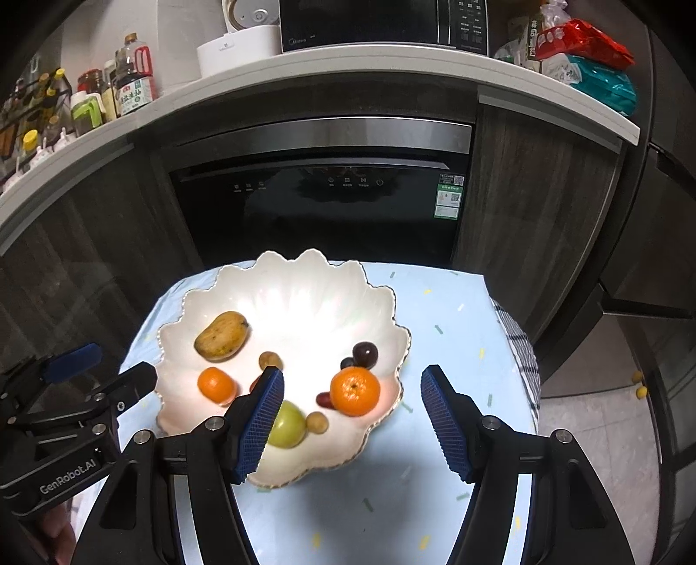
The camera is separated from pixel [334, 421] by 248 mm.
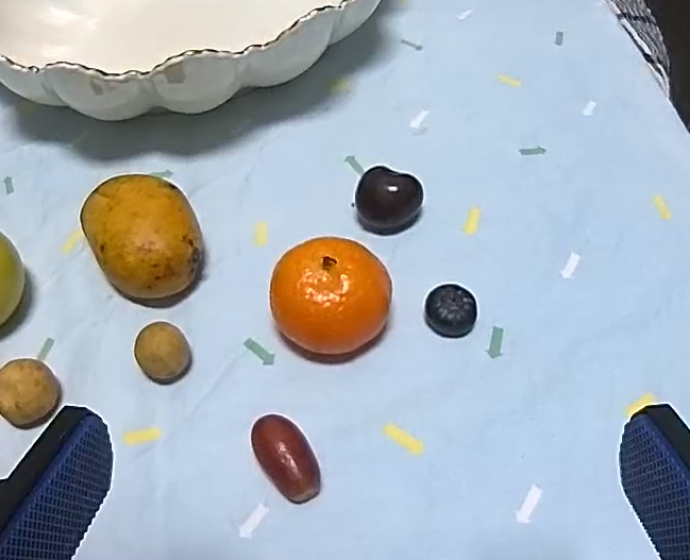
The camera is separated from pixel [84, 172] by 330 mm.
